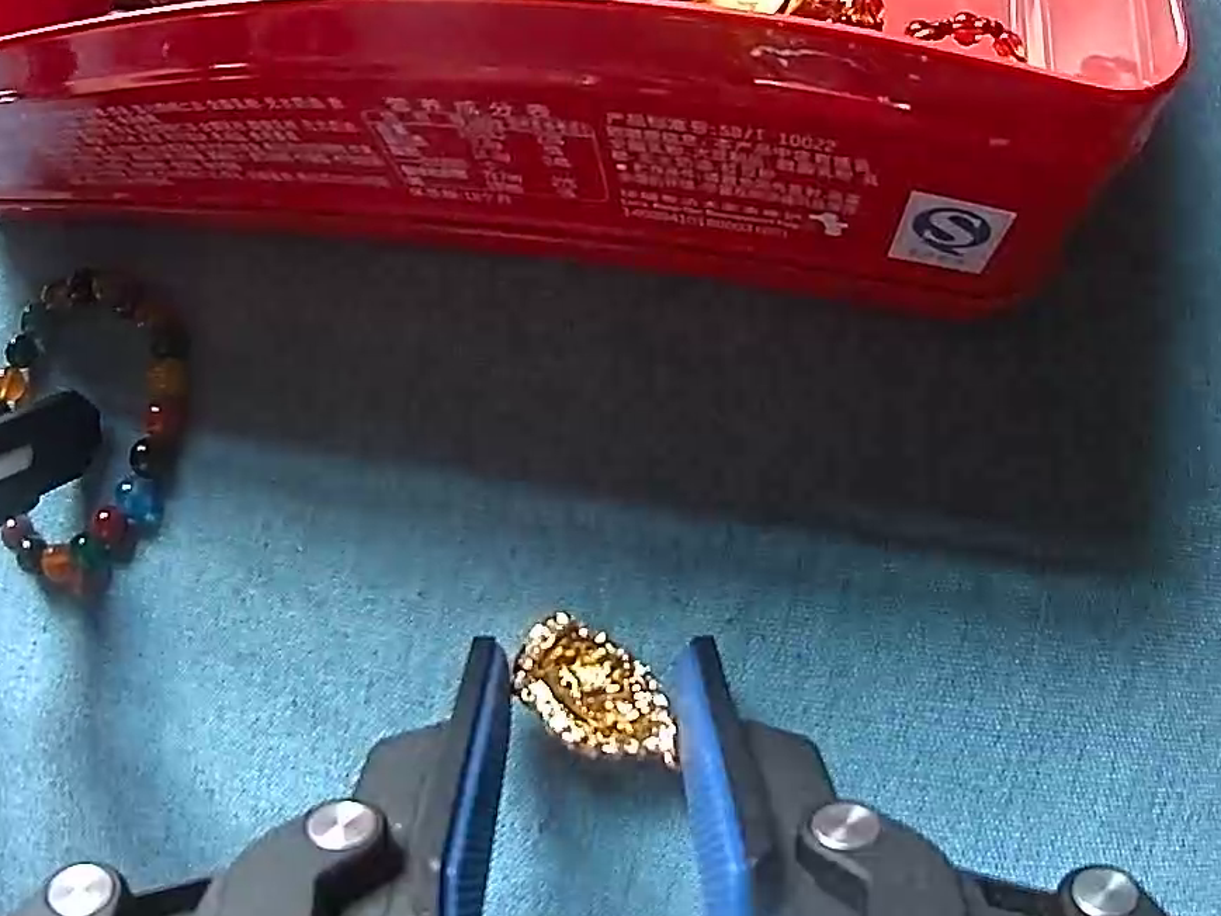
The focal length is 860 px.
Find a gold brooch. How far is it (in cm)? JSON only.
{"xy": [599, 689], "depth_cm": 12.9}
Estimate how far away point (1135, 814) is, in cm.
11.4
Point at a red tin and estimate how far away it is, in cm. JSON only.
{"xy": [507, 169], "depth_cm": 12.2}
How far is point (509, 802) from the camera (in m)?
0.13
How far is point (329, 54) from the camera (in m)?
0.10
